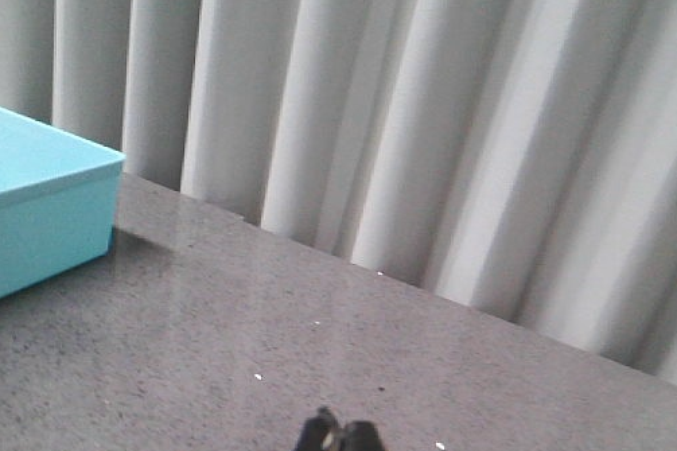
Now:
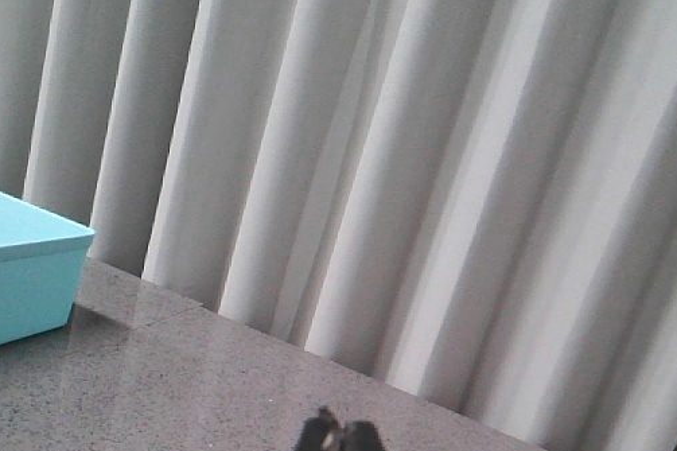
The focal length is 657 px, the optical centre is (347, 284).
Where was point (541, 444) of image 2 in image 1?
[601, 353]
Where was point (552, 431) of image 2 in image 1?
[613, 338]
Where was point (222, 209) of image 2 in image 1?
[256, 116]
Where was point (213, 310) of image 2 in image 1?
[255, 223]
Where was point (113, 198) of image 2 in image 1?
[143, 110]
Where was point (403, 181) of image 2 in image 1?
[449, 75]
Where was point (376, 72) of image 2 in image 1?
out of view
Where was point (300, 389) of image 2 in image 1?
[347, 308]
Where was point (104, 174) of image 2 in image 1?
[130, 84]
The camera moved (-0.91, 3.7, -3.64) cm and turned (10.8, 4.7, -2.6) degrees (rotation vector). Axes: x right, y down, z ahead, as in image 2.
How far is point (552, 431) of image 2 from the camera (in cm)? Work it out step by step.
Match in image 1: (613, 338)
Lens distortion: small
Without the rotation = (613, 338) rotated by (-10.8, -4.7, 2.6) degrees = (555, 474)
Parallax in y = 474 - 431 = 43 px
Pixels from centre = 474 - 284 = 190 px
Depth = (focal length * move down - pixels from centre * move ahead) / parallax = (657 * 3.7 - 190 * (-3.64)) / 43 = (2430.9 - (-691.6)) / 43 = 3122.5 / 43 = 72.6 cm
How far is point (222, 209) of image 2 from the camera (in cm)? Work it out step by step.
Match in image 1: (256, 116)
Lens distortion: small
Without the rotation = (256, 116) rotated by (-10.8, -4.7, 2.6) degrees = (209, 237)
Parallax in y = 237 - 209 = 28 px
Pixels from centre = 237 - 284 = -47 px
Depth = (focal length * move down - pixels from centre * move ahead) / parallax = (657 * 3.7 - (-47) * (-3.64)) / 28 = (2430.9 - 171.08) / 28 = 2259.82 / 28 = 80.7 cm
